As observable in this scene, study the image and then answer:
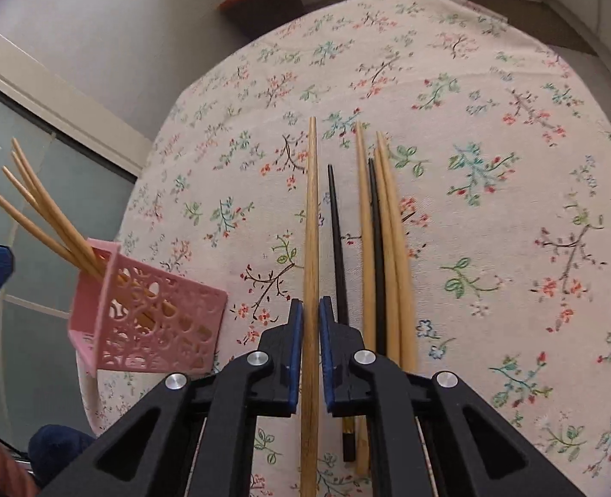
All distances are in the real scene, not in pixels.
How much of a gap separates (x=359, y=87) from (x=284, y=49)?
15.9 cm

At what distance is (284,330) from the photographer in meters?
0.097

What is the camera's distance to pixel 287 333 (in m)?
0.095

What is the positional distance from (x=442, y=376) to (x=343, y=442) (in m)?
0.097

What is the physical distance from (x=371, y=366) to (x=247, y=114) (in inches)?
11.14

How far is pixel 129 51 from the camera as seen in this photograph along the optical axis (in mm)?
393

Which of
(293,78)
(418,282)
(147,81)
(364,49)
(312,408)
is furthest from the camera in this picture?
(147,81)

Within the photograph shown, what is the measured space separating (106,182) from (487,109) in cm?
52.5

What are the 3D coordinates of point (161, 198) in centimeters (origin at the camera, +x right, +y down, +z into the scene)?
(-18.6, -6.4, 30.1)

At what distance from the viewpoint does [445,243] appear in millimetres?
135

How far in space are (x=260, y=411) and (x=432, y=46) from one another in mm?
305

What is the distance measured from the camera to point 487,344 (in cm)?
10.8

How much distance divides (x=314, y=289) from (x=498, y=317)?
0.100 m

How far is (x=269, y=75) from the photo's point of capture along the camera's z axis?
27.4cm

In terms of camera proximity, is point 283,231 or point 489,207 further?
point 283,231

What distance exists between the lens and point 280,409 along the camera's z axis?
67 millimetres

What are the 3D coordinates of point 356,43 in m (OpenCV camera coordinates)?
(0.056, -0.226, 0.223)

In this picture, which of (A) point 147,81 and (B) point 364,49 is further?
(A) point 147,81

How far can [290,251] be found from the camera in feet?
0.601

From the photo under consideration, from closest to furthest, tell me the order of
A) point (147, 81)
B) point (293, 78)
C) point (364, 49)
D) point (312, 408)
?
point (312, 408) < point (364, 49) < point (293, 78) < point (147, 81)

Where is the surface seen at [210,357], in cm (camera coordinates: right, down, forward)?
(-7.3, 8.4, 18.1)

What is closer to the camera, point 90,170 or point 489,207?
point 489,207

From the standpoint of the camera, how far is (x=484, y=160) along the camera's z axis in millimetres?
135
